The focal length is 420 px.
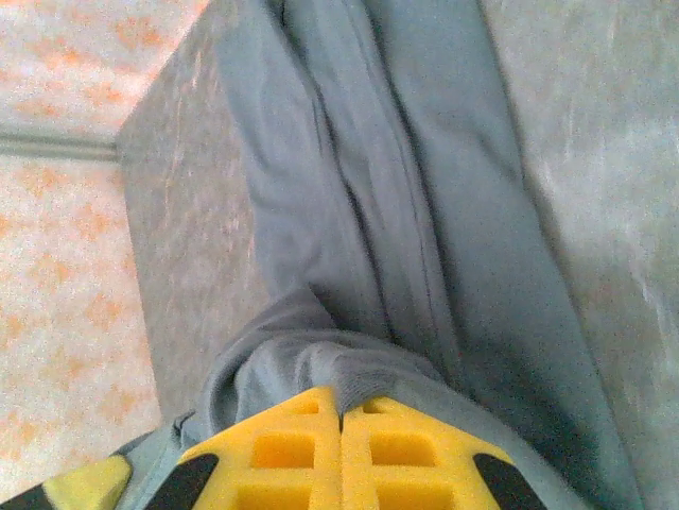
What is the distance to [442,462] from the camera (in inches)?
2.47

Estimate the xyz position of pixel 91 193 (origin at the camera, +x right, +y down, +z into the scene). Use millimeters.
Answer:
(-403, -92, 658)

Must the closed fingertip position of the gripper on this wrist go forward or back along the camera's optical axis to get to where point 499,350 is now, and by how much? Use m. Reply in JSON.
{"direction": "forward", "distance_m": 0.122}

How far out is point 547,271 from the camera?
0.20 m

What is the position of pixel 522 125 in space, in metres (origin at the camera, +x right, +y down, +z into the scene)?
(0.087, -0.061, 0.201)

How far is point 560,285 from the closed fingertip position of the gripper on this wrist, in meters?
0.14

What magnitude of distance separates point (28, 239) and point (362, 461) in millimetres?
700

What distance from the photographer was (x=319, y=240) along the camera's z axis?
29.7 centimetres

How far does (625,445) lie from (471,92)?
18.2 cm

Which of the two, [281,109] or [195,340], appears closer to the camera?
[281,109]

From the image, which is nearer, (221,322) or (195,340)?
(221,322)

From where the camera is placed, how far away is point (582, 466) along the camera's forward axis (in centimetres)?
18.6

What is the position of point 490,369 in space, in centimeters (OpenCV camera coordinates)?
(7.7, 6.2, 21.8)

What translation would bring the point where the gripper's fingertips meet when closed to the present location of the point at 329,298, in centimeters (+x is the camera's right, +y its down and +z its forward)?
(-1.0, -0.3, 19.4)

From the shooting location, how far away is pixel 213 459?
0.06 m

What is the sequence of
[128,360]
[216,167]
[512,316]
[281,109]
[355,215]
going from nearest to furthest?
[512,316], [355,215], [281,109], [216,167], [128,360]

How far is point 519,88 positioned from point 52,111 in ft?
2.00

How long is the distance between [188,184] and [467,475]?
0.46 m

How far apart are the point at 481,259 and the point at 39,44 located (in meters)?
0.50

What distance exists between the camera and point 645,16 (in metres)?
0.16

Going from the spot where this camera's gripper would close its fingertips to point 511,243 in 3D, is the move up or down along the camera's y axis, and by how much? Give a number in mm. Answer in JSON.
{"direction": "up", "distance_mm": 39}

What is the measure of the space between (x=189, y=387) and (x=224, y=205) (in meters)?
0.24

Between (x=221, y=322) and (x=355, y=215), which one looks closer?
(x=355, y=215)

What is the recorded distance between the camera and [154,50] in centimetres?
46.8

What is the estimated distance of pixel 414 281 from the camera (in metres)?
0.24

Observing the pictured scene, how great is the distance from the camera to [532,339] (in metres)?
0.20

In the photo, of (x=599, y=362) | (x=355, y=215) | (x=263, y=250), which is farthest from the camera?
(x=263, y=250)
